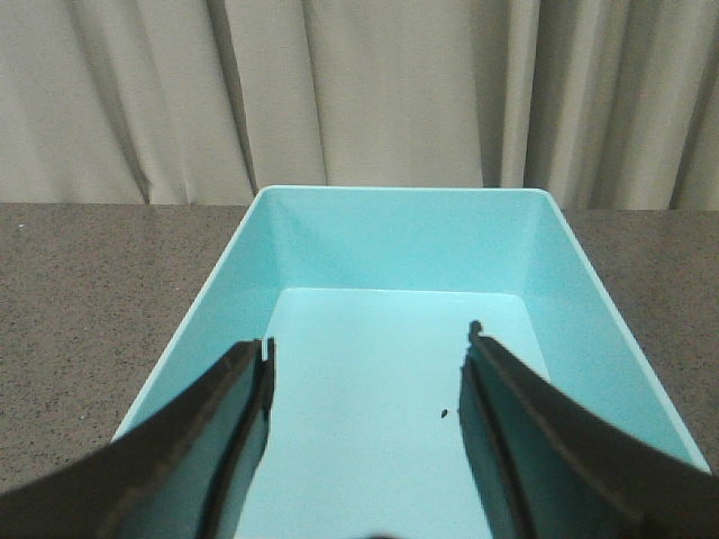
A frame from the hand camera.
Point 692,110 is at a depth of 0.61 metres.
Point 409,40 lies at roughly 0.57 metres from the camera.
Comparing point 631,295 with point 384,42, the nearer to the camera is point 631,295.
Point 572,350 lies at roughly 0.36 metres from the camera.
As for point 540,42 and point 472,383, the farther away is point 540,42.
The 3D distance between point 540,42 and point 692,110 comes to 0.19 metres.
